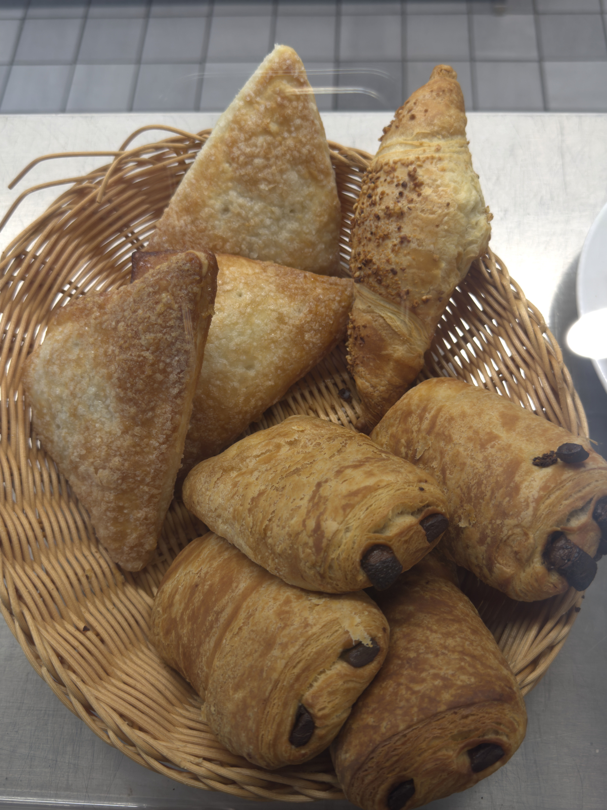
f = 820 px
distance camera the triangular pastry near <123, 397>
A. 13 inches B. 25 inches
A. 13 inches
